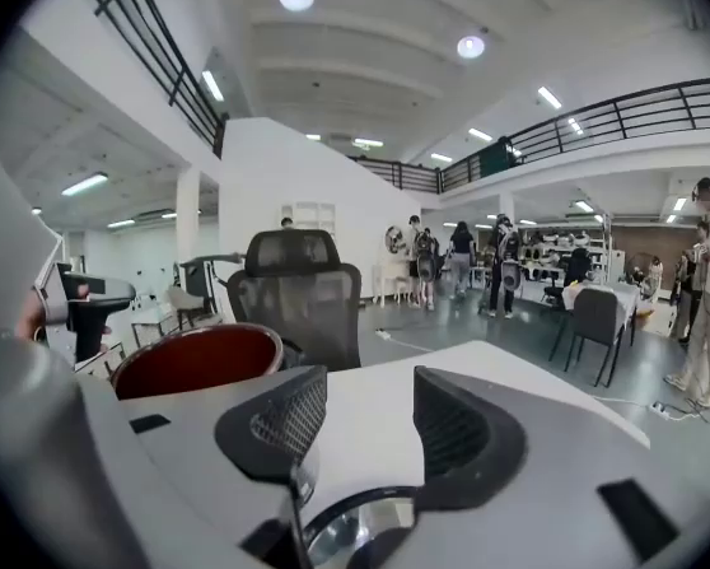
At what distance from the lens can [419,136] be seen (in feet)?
20.298

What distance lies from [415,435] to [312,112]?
8681mm

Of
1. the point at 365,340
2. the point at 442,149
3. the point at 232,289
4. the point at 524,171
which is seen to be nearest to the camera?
the point at 232,289

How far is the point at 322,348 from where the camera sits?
2.409 ft

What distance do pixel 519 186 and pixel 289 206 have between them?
4854 millimetres

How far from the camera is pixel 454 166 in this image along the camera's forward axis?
5.095 m

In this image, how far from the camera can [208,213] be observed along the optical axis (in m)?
4.883

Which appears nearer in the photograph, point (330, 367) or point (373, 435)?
point (373, 435)

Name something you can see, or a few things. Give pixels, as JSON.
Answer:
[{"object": "pot", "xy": [192, 358]}, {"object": "lid", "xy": [348, 537]}]

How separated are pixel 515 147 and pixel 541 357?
502.3 cm

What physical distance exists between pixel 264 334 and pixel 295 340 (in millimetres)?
485

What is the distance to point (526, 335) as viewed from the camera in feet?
6.432

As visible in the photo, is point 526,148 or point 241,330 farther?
point 526,148

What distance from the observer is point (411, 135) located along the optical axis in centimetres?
634.8

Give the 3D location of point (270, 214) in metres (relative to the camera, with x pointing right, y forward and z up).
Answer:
(-1.586, 3.319, 1.279)

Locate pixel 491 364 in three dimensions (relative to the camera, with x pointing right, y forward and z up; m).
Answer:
(0.372, 0.440, -0.228)

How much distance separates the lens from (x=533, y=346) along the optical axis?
1.669 meters

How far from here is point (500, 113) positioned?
3.847 metres
